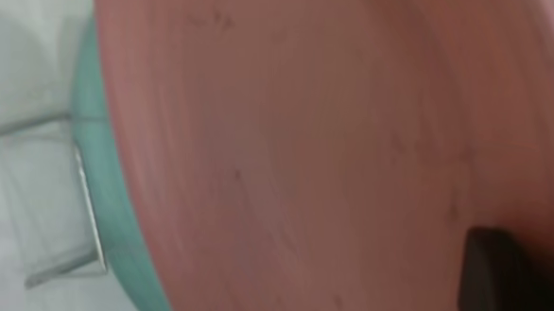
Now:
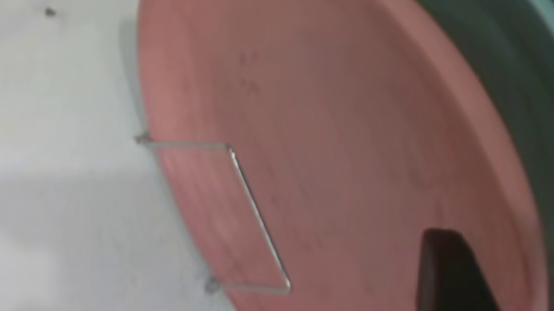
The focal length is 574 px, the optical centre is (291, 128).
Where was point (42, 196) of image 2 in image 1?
out of view
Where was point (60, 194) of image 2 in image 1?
out of view
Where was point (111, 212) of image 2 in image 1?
out of view
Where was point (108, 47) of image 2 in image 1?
out of view
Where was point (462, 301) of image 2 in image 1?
on the gripper
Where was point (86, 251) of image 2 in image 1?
out of view
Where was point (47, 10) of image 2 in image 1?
out of view
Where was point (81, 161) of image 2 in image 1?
out of view
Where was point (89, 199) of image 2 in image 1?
out of view
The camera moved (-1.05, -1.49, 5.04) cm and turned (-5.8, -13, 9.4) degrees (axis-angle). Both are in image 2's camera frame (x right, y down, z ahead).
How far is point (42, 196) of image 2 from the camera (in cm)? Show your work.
In image 1: out of view, so can't triangulate
Estimated depth ~ 27.3 cm
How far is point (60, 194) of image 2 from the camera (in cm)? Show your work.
In image 1: out of view, so can't triangulate
Estimated depth ~ 27.7 cm
